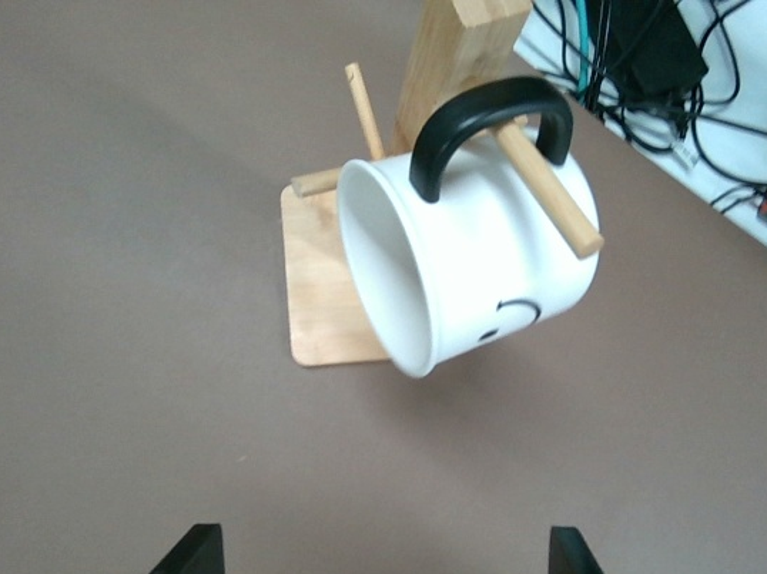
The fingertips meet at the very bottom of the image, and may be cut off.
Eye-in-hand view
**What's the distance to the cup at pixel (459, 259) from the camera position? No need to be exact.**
The cup at pixel (459, 259) sits about 21 cm away.

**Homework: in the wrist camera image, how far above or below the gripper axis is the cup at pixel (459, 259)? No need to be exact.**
About 9 cm up.

